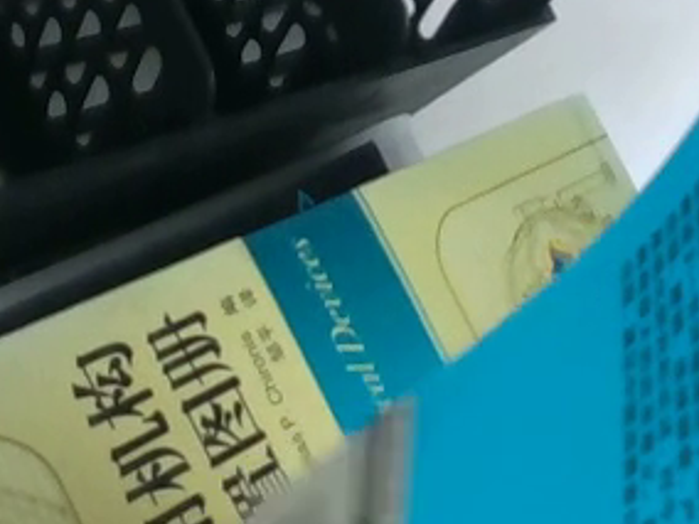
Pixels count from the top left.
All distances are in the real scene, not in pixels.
Query: Please estimate how far point (x=513, y=111) lies from point (x=289, y=75). Tell me briefly.
Result: Somewhere around 141 millimetres.
Query: Let me check the distance from point (x=335, y=212) to point (x=286, y=247). Tell me briefly.
Result: 22 millimetres
Query: What distance separates point (x=431, y=362) from the camera? Tell me briefly.
Result: Close to 414 millimetres.
Query: Which lies at a shorter distance from the camera: point (x=57, y=448) or point (x=335, y=212)? Tell me briefly.
Result: I'd say point (x=57, y=448).
Query: Along the viewing direction, how far away is point (x=286, y=247)? Tell me briefly.
Result: I'd say 400 millimetres.
Query: Which is nearest the camera out of point (x=289, y=75) and point (x=235, y=446)? Tell me briefly.
Result: Point (x=235, y=446), it seems.
Query: Kindly provide the distance between point (x=235, y=446) and point (x=57, y=448). Tell me briefly.
Result: It's about 47 millimetres.
